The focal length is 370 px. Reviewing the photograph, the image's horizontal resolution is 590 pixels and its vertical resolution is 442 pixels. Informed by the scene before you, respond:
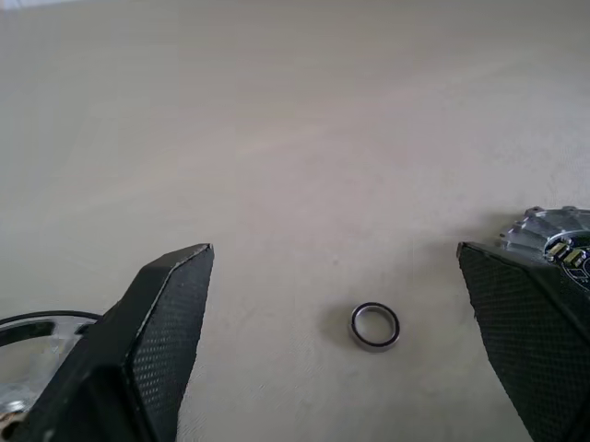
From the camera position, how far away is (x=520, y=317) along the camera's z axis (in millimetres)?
73

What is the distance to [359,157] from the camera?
216mm

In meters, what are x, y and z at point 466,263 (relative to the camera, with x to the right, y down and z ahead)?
(0.047, 0.011, 0.097)

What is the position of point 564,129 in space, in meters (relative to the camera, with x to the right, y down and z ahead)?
(0.179, -0.061, 0.234)

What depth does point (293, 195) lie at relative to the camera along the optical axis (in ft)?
0.637

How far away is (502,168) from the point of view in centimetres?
20.8

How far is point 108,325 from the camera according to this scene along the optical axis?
62mm

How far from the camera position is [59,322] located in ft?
0.414

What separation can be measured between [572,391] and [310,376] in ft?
0.282

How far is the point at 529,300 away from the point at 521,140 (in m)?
0.196

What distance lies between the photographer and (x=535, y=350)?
6.8 centimetres

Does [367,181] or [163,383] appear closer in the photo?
[163,383]

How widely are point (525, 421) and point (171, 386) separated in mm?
71

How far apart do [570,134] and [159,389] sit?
275mm

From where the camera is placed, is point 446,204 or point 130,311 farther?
point 446,204

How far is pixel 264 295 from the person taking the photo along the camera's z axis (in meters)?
0.153

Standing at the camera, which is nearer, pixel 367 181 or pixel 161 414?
pixel 161 414

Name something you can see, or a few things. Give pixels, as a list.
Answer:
- small dark ring [373, 326]
